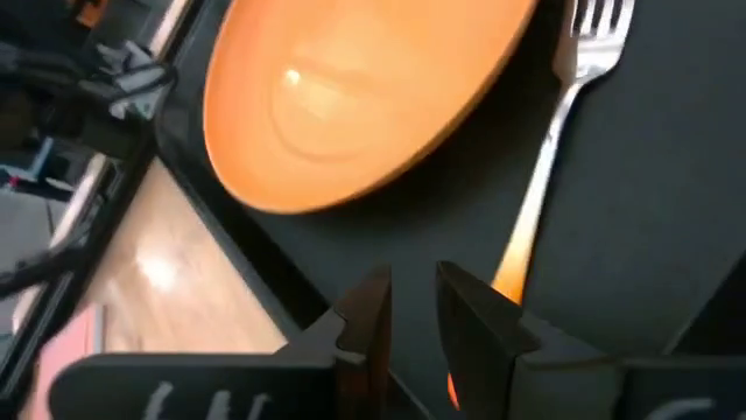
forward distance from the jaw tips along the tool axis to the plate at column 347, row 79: 0.15 m
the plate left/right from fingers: left by 0.03 m
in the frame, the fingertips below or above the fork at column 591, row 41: below
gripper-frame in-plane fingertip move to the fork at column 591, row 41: right by 0.08 m / up by 0.07 m
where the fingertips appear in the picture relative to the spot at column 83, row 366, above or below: above
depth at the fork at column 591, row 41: 0.15 m
